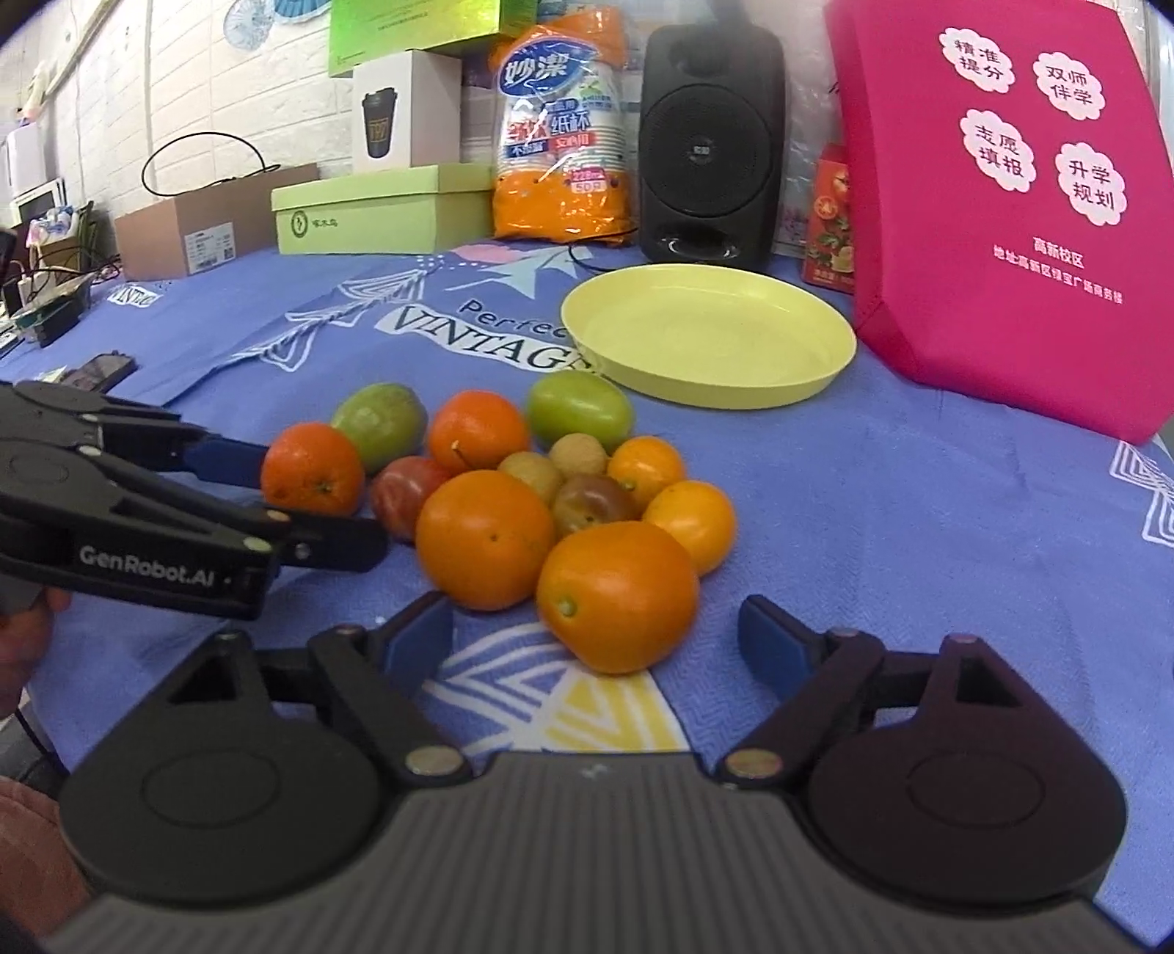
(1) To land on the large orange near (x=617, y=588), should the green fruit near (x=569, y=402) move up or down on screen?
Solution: down
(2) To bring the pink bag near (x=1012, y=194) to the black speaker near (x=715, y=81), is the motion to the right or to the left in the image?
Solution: left
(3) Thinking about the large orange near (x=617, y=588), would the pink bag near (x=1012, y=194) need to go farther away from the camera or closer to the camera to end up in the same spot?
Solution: closer
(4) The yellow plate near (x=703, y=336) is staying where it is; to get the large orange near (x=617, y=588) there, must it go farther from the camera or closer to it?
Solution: farther
